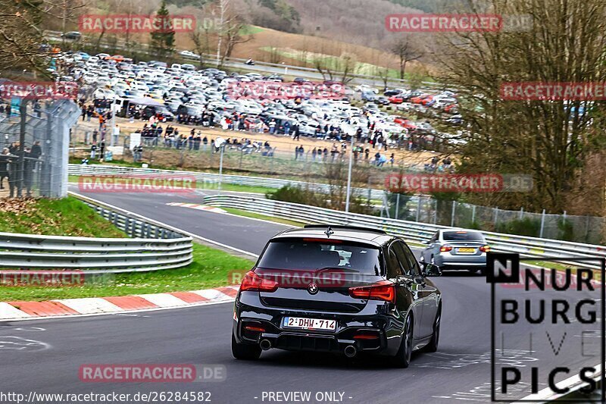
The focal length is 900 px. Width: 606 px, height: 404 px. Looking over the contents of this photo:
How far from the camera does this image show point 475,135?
42.6 m

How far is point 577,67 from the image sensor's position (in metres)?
39.0

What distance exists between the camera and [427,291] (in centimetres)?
1119

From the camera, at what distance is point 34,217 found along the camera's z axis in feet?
75.9

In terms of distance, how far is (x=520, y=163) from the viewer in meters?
40.8

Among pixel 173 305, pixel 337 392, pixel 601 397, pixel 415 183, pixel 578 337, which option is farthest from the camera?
pixel 415 183

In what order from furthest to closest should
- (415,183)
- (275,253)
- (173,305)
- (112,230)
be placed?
1. (415,183)
2. (112,230)
3. (173,305)
4. (275,253)

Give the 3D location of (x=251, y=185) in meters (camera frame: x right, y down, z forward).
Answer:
(-3.94, -1.28, 69.56)

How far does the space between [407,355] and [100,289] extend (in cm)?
1008

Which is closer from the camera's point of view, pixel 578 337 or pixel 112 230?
pixel 578 337

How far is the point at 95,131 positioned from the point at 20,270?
51287mm

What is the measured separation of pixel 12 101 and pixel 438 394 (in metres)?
16.3

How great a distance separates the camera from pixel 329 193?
5188 centimetres

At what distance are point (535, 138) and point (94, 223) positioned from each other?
855 inches

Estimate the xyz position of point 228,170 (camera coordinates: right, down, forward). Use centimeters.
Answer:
(-593, -247, 7169)

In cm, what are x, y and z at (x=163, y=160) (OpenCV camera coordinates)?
(-1056, -316, 6856)

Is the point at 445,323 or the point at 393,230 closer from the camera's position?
the point at 445,323

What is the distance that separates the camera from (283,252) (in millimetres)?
9695

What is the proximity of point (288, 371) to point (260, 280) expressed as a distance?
1.03m

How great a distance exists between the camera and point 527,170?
41125 mm

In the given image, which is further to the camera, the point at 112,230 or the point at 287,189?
the point at 287,189

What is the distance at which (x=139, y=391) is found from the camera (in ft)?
24.9

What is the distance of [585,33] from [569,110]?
3426 millimetres
